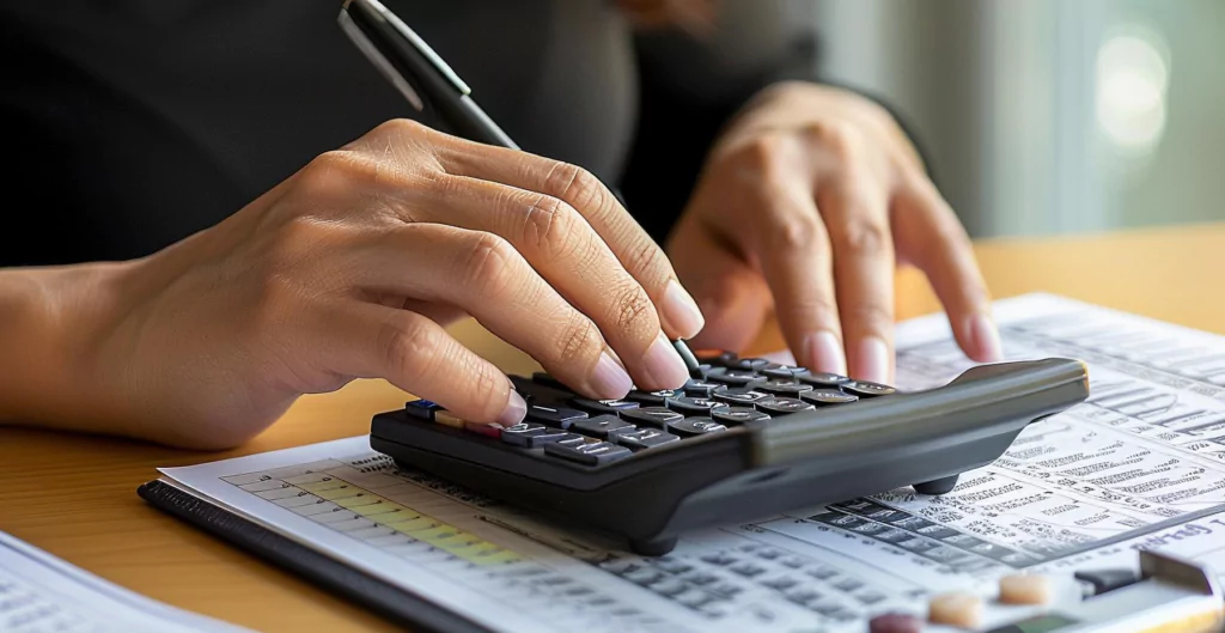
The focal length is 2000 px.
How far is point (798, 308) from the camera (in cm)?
69.2
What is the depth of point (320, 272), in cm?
57.7
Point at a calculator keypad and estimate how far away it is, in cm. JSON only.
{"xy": [658, 413], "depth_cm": 53.9}
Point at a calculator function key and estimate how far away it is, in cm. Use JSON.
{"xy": [587, 451], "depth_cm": 50.1}
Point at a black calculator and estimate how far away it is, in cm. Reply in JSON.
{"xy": [727, 442], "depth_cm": 46.6}
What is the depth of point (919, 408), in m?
0.490
